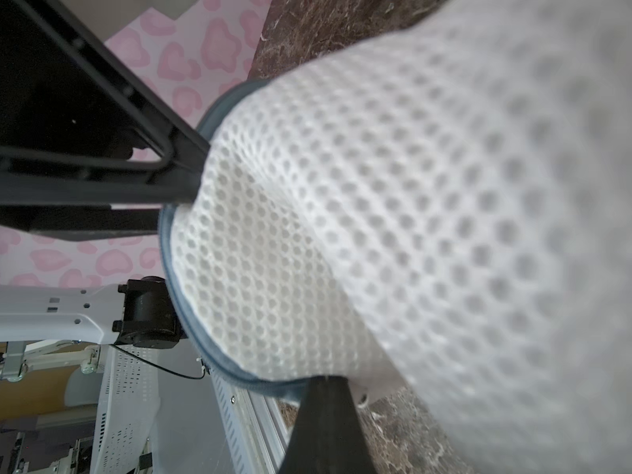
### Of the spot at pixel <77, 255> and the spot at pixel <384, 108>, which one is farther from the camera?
spot at pixel <77, 255>

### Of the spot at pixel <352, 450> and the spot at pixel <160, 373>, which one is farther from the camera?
spot at pixel <160, 373>

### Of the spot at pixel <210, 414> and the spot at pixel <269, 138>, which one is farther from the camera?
spot at pixel <210, 414>

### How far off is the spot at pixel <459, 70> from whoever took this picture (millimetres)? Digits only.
51

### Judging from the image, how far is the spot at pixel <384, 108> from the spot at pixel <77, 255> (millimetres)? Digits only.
778

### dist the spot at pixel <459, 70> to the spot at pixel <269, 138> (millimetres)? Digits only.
43

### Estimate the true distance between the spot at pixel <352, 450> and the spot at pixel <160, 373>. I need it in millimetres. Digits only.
816

